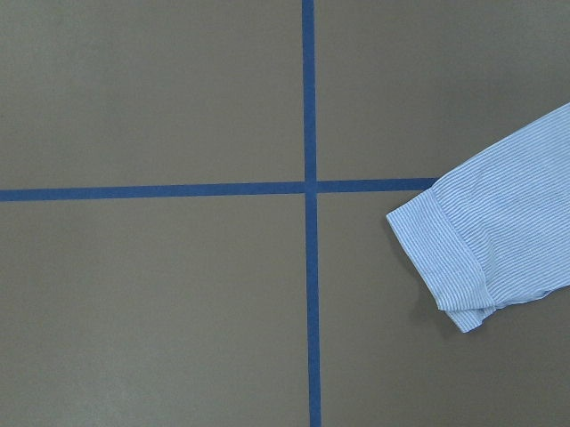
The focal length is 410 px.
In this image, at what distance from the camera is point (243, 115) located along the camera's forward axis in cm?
34.8

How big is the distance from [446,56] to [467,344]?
0.783ft

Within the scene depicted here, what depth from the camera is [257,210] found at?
0.35 meters

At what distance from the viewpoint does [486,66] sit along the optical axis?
1.102ft

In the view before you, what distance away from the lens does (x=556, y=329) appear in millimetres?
340

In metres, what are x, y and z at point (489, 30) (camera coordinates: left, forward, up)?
(-0.165, 0.335, 0.150)

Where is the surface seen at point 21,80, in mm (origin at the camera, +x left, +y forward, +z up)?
(228, 357, 117)

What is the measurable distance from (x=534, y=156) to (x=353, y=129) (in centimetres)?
14.8

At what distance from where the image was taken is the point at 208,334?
0.36 metres

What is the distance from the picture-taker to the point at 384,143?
343 millimetres

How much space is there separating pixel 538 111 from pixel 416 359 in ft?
0.74

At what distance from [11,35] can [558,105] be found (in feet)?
1.52

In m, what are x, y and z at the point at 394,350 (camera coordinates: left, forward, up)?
(-0.091, 0.348, -0.113)

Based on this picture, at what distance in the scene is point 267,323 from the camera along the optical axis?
353 mm

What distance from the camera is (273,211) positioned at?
34.9 cm

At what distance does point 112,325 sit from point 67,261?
0.07 meters

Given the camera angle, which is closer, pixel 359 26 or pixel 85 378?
pixel 359 26

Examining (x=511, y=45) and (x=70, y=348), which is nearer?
(x=511, y=45)

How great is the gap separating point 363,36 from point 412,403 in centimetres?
30.8

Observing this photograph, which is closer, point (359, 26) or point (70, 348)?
point (359, 26)

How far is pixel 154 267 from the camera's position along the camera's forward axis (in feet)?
1.17
